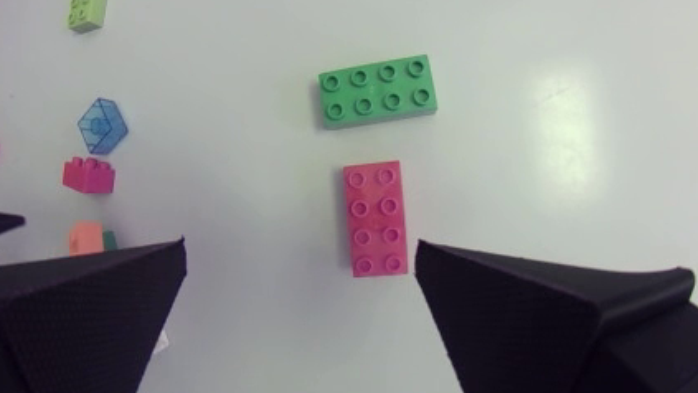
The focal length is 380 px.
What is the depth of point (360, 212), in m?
0.201
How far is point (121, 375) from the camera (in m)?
0.067
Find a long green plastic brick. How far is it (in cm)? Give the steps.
Location: (380, 91)
Endpoints: (322, 101), (433, 83)
Apparent span = √((433 − 322)² + (101 − 83)²) = 112 px
Physical span ≈ 6.2 cm
Depth = focal length × physical span ÷ apparent span = 380 × 6.2 ÷ 112 = 21.0 cm
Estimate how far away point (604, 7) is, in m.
0.177
